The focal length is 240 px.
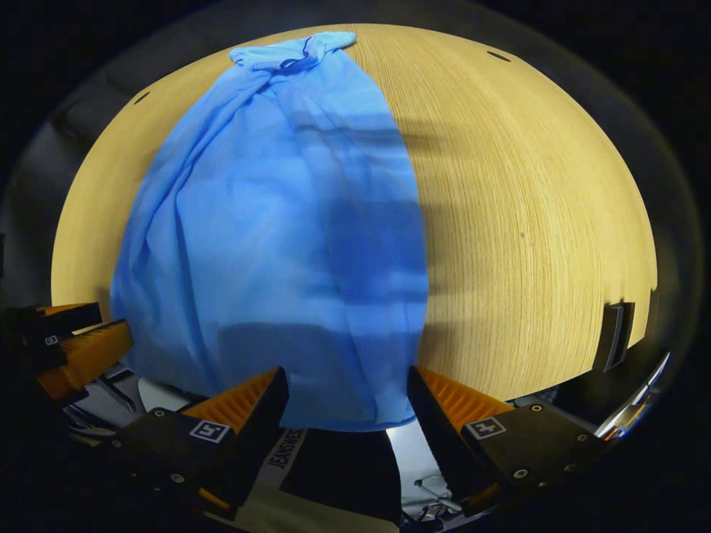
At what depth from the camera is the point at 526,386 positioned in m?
0.118

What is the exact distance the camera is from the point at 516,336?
0.125m

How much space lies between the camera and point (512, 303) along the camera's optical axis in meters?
0.128

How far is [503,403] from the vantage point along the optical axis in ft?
0.259

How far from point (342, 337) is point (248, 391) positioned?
6.4cm

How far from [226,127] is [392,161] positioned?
0.494ft

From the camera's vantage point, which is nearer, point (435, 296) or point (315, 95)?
point (435, 296)

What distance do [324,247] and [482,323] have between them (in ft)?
0.362

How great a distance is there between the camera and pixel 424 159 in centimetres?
14.7

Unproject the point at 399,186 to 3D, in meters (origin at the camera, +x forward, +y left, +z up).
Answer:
(0.141, -0.028, 0.058)

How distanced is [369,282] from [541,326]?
0.130 meters

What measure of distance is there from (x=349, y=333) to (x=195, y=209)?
0.481ft

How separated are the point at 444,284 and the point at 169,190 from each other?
0.221 meters

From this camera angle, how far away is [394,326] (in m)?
0.128

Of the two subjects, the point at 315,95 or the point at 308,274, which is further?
the point at 315,95

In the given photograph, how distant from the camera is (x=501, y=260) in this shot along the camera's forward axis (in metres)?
0.133

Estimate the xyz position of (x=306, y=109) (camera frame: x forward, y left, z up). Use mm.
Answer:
(153, 38, 148)

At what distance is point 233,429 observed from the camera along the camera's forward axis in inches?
2.49

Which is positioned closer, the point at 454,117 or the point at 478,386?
the point at 478,386

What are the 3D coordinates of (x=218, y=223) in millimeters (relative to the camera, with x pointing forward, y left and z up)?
(139, 93, 34)

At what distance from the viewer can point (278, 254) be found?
0.136m
